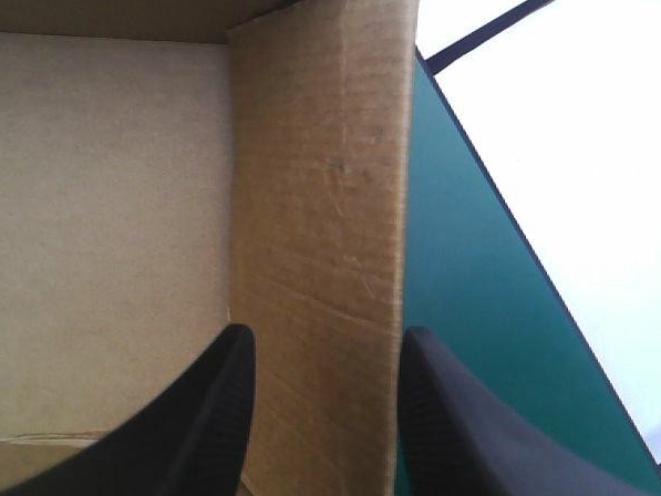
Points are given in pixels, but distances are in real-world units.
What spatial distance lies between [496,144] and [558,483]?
20.5cm

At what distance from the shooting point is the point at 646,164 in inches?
10.27

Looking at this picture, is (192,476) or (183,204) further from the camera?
(183,204)

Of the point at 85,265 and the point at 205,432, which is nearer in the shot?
the point at 205,432

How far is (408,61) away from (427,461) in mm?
73

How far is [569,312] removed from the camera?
0.877 feet

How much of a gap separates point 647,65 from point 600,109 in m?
0.03

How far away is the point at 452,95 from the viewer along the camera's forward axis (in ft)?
0.81

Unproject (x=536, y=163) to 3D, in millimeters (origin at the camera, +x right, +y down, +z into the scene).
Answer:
(96, -40, 256)

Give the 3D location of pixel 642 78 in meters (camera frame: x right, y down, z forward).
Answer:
(0.144, -0.079, 0.254)

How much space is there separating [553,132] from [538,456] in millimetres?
211

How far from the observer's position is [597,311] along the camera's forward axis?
0.27 m

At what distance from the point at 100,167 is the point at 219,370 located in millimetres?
99

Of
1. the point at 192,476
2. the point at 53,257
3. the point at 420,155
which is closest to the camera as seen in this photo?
the point at 192,476

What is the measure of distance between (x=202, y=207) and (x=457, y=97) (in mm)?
135

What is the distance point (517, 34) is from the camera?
247 mm

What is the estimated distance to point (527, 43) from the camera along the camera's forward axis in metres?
0.25

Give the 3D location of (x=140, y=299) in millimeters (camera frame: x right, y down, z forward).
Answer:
(-61, 16, 176)

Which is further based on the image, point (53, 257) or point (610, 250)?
point (610, 250)

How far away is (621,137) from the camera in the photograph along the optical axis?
0.846ft

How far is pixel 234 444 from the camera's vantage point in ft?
0.34

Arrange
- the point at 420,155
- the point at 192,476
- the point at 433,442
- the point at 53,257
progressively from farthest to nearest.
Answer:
the point at 420,155 → the point at 53,257 → the point at 433,442 → the point at 192,476

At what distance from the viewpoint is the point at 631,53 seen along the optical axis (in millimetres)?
252
